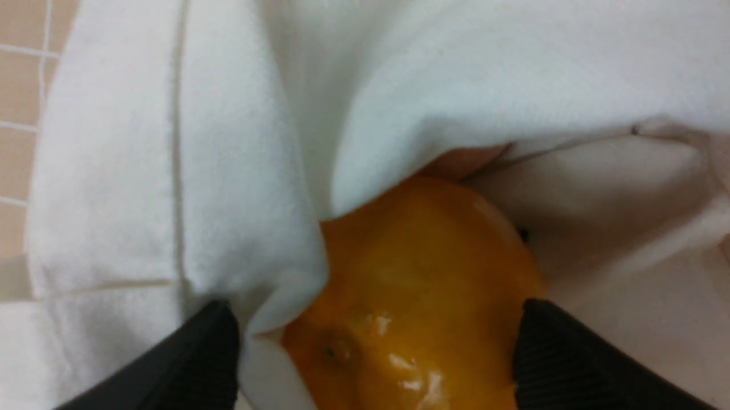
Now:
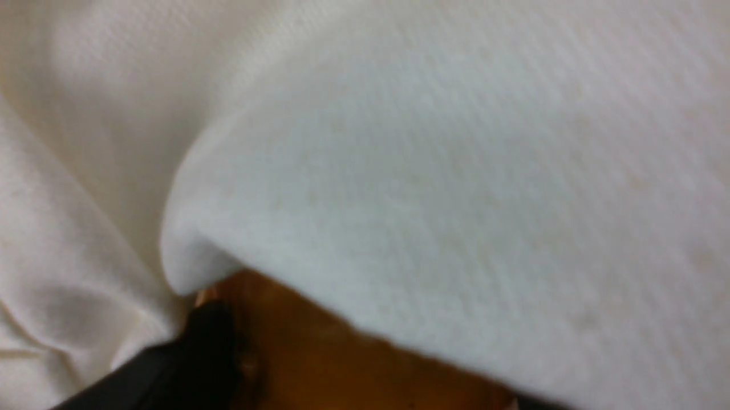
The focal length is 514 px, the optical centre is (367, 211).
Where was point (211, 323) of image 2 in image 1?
on the gripper
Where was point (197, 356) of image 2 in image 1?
on the gripper
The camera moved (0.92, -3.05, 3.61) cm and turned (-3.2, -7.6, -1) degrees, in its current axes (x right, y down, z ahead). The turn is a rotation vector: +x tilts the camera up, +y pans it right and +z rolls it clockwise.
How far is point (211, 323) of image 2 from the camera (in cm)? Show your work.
Match in image 1: it moves with the camera, so can't triangulate
Depth by eye ≈ 10.3 cm
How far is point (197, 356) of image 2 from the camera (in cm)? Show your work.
Match in image 1: it moves with the camera, so can't triangulate
Depth by eye ≈ 9.5 cm
